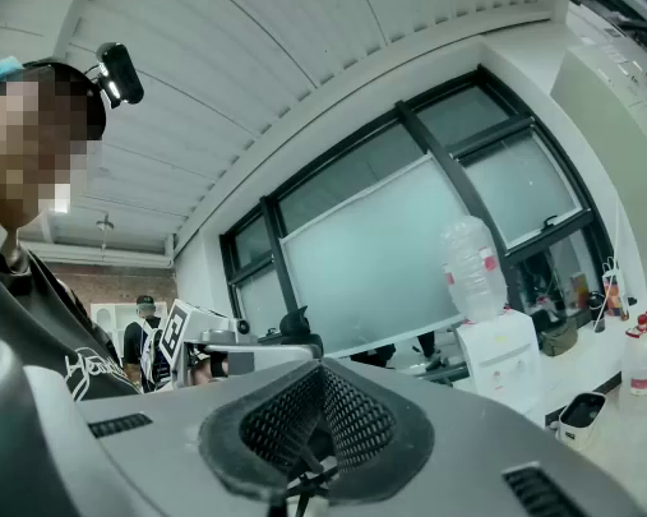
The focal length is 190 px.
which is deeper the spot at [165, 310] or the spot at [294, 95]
spot at [165, 310]
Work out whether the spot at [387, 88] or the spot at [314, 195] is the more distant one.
spot at [314, 195]
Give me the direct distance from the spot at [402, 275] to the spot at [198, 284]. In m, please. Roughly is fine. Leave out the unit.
2.4
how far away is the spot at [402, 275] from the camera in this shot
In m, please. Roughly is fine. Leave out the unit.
1.4
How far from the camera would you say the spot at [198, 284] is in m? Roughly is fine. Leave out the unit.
2.2
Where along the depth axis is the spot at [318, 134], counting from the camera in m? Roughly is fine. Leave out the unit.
1.6
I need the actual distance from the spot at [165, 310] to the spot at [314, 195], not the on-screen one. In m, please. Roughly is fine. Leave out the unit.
2.5
